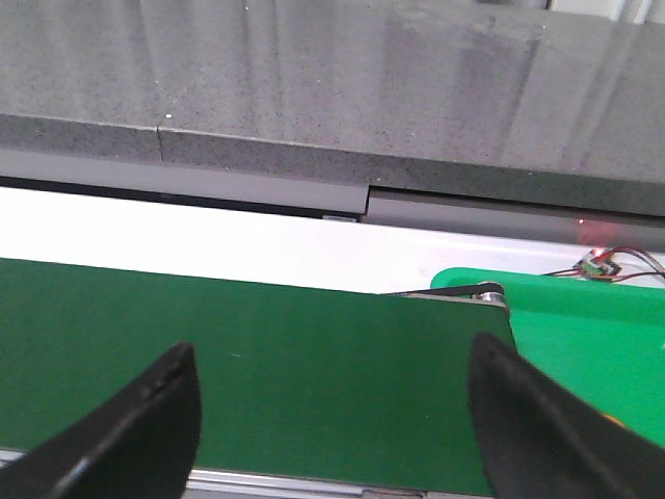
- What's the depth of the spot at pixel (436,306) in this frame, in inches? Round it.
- 15 inches
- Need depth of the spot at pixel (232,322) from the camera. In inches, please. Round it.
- 14 inches
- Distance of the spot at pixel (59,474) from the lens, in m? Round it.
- 0.07 meters
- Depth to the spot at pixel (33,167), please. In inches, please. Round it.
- 21 inches
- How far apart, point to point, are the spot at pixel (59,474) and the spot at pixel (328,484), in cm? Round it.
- 24 centimeters
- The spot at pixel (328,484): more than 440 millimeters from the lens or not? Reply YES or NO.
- NO
